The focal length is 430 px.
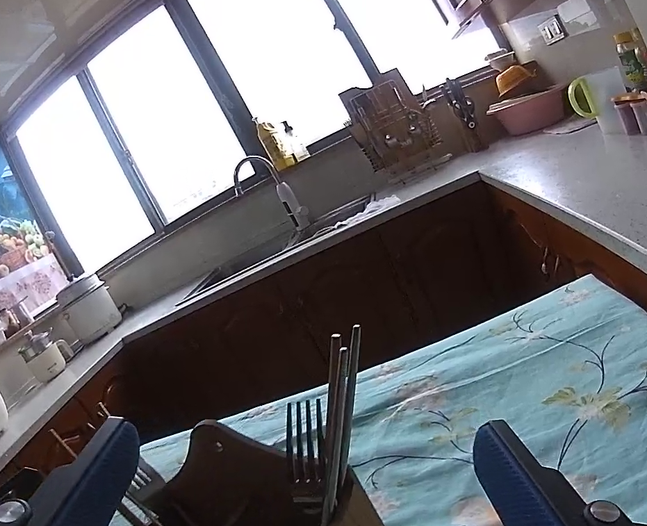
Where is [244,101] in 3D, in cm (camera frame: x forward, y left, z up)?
(193.6, 37.0, 77.9)

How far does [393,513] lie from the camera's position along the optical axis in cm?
31.2

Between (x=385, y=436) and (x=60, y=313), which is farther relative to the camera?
(x=60, y=313)

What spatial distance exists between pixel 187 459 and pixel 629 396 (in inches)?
13.84

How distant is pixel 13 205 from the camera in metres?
1.981

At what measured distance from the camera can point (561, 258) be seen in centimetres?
75.7

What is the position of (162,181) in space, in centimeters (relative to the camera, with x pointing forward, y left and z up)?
(210.9, 83.1, 44.1)

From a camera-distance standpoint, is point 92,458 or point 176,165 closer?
point 92,458

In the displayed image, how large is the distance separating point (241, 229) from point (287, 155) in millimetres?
405

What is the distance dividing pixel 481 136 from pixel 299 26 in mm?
987

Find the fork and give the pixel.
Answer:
(305, 448)

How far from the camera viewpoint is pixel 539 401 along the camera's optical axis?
34.9cm

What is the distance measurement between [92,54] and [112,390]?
1763 mm

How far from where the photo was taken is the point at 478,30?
1.691m

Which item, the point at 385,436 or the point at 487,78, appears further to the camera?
the point at 487,78

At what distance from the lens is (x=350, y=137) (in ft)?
5.817

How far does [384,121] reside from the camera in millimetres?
1540

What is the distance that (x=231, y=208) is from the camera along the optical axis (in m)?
1.932
